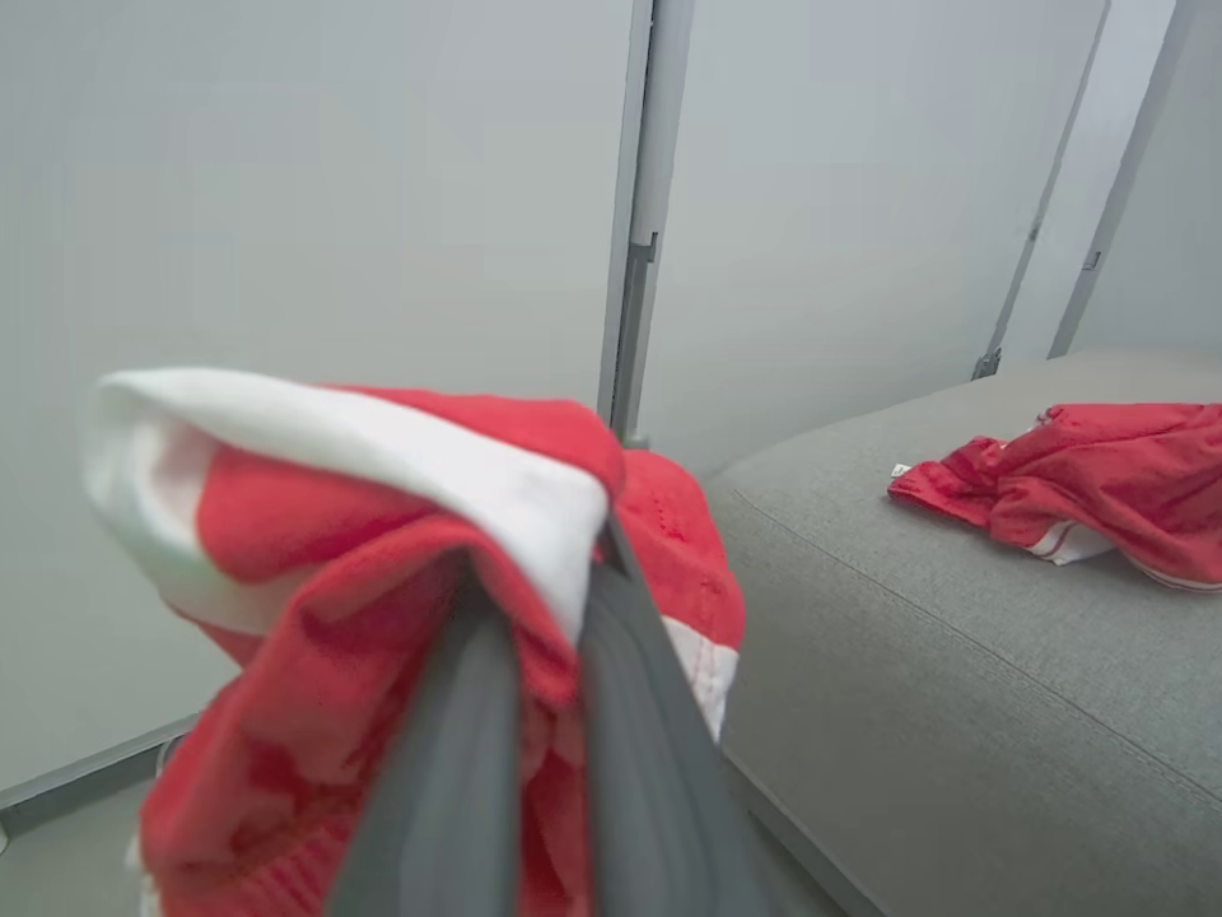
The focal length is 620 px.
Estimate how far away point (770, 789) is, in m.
0.50
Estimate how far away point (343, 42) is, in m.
0.46
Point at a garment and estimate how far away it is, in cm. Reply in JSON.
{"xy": [1128, 475], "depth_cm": 36.7}
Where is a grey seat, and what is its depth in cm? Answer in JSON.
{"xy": [1049, 740], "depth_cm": 33.6}
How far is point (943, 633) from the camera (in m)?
0.39
